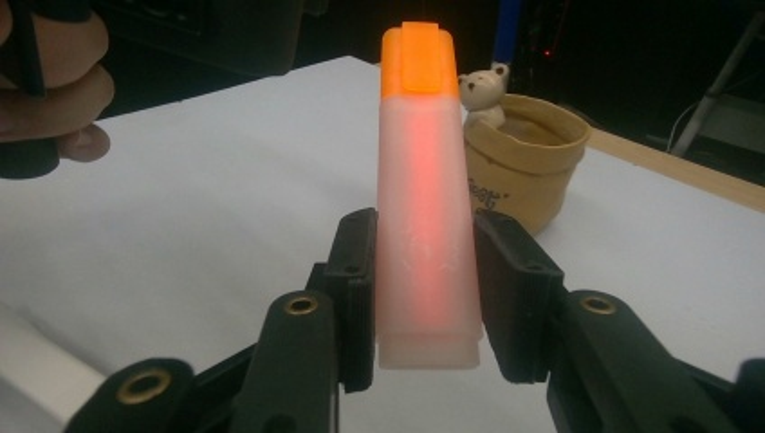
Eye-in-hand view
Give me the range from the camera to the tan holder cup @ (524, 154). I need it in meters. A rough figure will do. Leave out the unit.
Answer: 0.23
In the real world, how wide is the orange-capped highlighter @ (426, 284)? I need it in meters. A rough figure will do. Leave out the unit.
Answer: 0.02
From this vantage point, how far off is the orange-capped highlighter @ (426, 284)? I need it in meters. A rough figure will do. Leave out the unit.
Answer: 0.08
